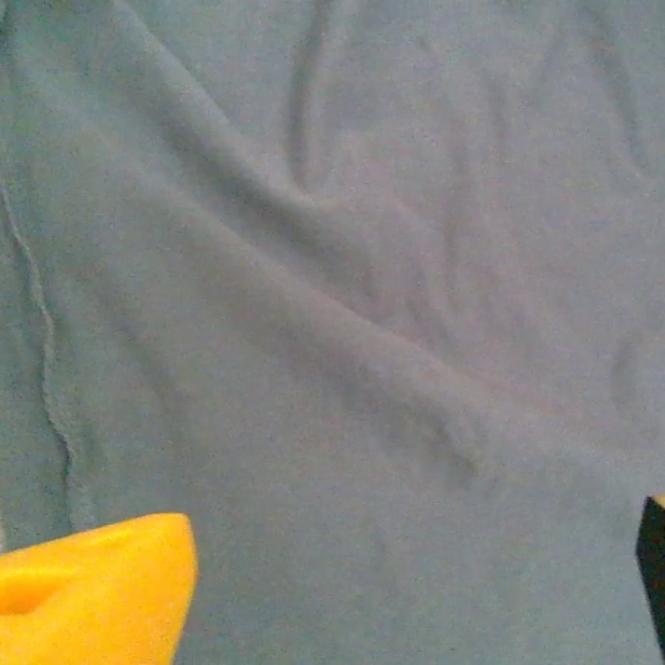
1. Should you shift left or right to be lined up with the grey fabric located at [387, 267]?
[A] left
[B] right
[A] left
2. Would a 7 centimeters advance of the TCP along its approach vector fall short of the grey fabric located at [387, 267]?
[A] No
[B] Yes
[B] Yes
